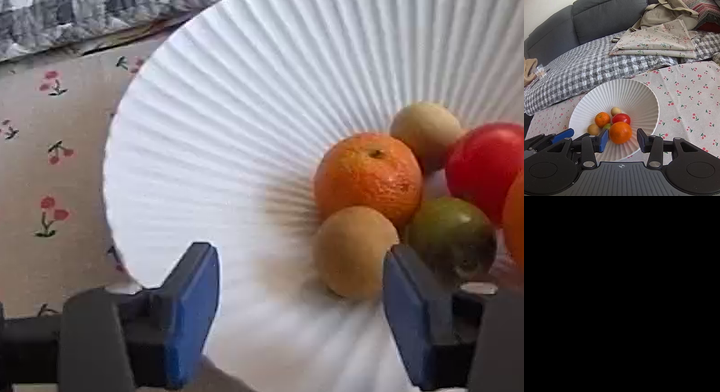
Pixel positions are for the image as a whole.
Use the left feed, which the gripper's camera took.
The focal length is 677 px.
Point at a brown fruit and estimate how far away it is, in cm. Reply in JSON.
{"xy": [355, 252], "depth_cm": 19.3}
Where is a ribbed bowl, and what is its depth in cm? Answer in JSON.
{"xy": [272, 71], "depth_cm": 26.6}
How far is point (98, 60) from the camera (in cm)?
31.1
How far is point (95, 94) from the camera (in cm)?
29.3
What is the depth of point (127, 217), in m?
0.20
